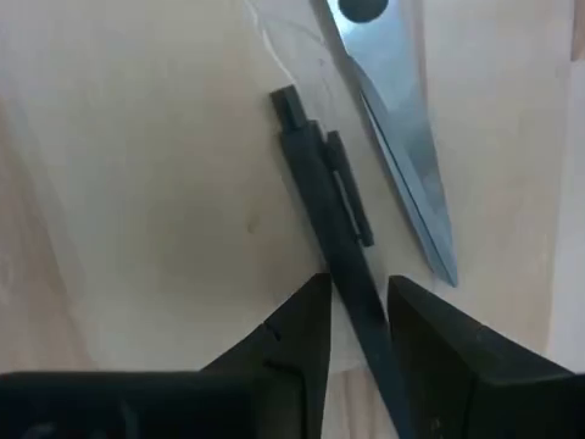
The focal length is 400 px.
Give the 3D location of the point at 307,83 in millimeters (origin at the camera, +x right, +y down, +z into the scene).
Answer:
(4, -31, 90)

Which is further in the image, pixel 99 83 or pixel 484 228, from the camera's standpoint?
pixel 484 228

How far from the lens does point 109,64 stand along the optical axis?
83mm

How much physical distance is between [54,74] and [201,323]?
65 millimetres

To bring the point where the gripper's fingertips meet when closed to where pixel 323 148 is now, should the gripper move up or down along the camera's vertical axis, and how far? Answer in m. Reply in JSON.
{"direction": "up", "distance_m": 0.036}

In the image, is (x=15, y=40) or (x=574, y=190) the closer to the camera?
(x=15, y=40)

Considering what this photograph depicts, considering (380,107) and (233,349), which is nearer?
(233,349)

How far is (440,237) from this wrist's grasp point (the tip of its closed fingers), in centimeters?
2.7

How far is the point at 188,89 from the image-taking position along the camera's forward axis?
8.7 centimetres

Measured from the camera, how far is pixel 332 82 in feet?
0.299

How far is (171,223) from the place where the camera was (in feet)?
0.312

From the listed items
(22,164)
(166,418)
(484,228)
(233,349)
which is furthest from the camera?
(484,228)

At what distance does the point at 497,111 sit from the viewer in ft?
0.331

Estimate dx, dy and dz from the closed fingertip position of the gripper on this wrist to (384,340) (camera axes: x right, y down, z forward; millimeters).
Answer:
(8, 16, 4)

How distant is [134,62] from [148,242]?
3.9 centimetres

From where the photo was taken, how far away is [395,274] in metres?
0.105

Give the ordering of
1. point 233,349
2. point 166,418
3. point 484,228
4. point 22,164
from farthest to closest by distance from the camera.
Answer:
point 484,228
point 22,164
point 233,349
point 166,418

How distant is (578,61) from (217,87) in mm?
96

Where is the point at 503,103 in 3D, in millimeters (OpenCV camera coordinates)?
(56, -31, 101)

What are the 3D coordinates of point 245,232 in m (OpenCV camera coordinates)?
(-0.011, 0.003, 0.099)

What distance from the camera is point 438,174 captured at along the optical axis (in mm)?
103

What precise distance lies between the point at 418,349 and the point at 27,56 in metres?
0.096

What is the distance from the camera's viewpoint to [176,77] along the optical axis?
0.086 metres

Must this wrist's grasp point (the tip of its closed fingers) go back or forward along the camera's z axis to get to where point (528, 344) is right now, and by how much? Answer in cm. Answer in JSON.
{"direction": "forward", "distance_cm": 2.2}

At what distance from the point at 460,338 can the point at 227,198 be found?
0.059m

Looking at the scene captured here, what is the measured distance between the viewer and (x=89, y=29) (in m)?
0.080

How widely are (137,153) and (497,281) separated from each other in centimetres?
10.8
